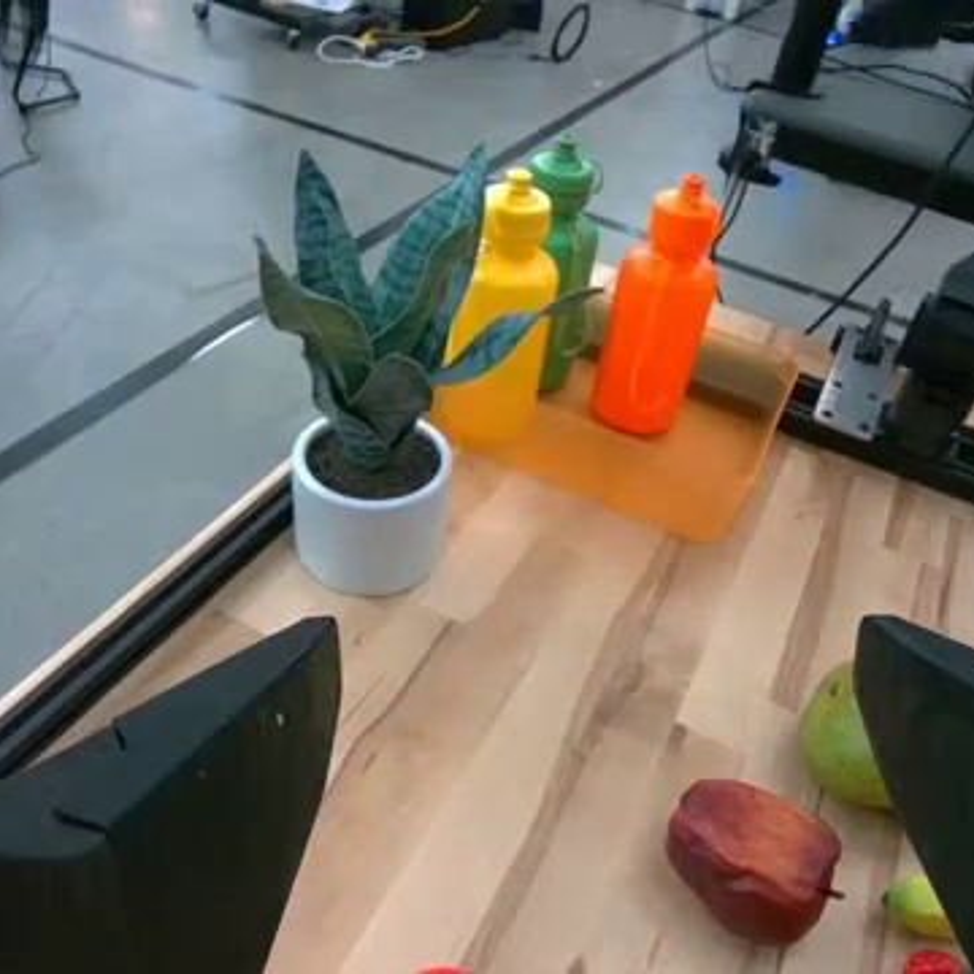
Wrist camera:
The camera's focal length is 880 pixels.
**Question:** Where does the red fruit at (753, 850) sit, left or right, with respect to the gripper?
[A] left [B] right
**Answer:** B

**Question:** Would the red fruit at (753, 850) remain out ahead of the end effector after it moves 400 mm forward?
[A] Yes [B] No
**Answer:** B

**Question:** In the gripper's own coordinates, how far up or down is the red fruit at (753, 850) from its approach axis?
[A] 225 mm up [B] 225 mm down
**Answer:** B

